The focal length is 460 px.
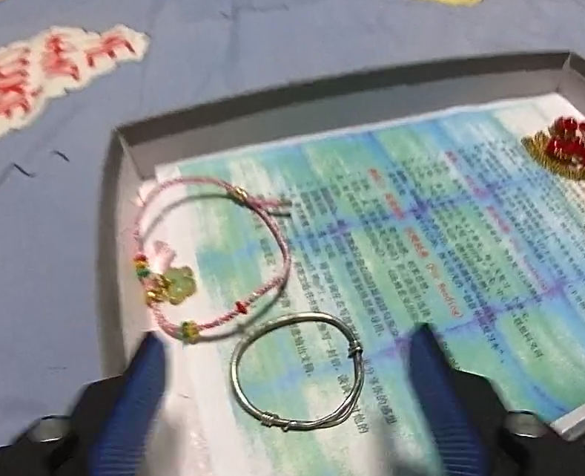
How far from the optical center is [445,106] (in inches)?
9.96

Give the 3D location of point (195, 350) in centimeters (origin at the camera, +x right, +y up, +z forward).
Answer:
(-3.6, -4.2, 16.5)

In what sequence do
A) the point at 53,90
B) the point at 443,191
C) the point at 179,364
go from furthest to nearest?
the point at 53,90 > the point at 443,191 > the point at 179,364

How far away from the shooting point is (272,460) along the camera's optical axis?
5.41 inches

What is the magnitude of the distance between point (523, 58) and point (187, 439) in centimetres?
27.5

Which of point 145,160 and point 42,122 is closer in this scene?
point 145,160

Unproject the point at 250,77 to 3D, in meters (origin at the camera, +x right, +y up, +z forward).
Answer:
(-0.027, 0.104, 0.285)

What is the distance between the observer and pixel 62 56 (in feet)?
1.016

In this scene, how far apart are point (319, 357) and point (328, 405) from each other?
0.74 inches

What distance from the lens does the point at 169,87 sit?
27.9 centimetres

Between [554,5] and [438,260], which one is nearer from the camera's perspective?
[438,260]

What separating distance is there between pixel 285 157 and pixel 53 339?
0.465ft

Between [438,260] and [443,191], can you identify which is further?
[443,191]

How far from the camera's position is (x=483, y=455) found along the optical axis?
7.1cm

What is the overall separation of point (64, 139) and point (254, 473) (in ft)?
0.698

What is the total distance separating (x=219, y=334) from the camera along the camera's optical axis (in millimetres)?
169

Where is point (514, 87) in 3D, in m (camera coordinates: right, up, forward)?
(0.143, 0.095, 0.258)

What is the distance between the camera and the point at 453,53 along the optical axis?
31.0 centimetres

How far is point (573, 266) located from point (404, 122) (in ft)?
0.402

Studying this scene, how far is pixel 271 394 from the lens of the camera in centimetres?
15.3

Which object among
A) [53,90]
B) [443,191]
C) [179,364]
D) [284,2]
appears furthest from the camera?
[284,2]

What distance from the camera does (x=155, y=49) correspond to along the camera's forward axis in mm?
313

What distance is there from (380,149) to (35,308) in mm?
185
